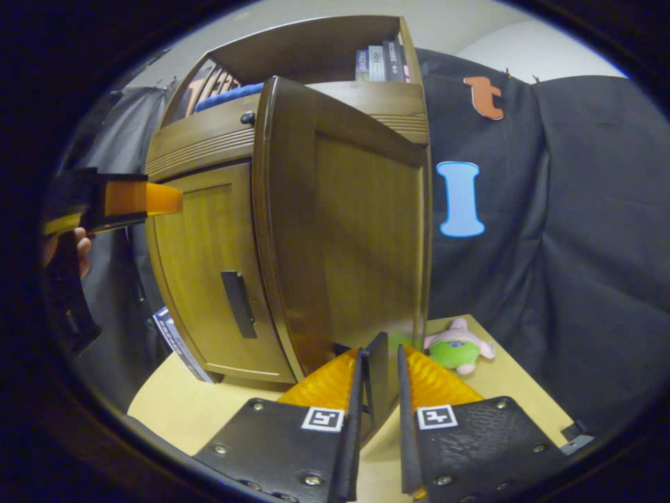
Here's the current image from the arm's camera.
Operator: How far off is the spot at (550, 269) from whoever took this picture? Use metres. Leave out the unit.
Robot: 0.606
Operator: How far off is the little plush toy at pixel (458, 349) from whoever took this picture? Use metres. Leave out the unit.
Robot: 0.456
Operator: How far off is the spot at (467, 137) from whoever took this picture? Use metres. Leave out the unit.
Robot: 0.603
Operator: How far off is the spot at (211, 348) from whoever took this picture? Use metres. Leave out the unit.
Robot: 0.432
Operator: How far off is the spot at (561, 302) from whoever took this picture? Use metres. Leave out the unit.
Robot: 0.538
